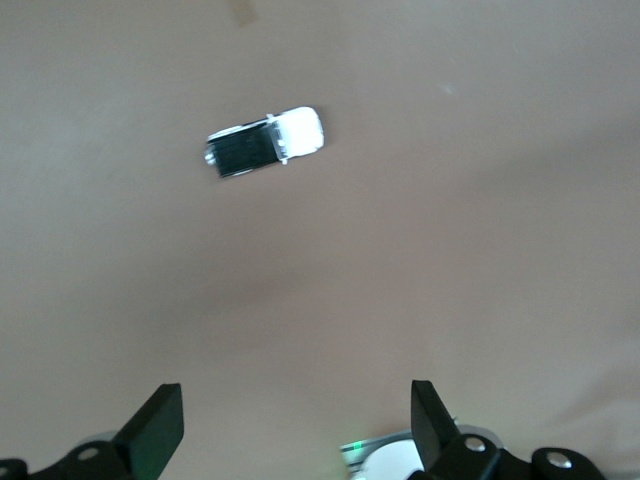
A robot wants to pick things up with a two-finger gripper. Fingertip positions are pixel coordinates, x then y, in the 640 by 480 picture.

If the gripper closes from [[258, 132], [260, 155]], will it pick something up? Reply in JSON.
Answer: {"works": false, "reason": "too_narrow"}

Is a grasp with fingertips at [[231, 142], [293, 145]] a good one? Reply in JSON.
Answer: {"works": false, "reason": "too_narrow"}

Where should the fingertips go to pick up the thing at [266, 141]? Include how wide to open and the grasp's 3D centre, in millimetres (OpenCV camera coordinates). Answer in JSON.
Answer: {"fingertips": [[250, 113], [274, 172]], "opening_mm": 73, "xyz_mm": [-71, -118, 454]}

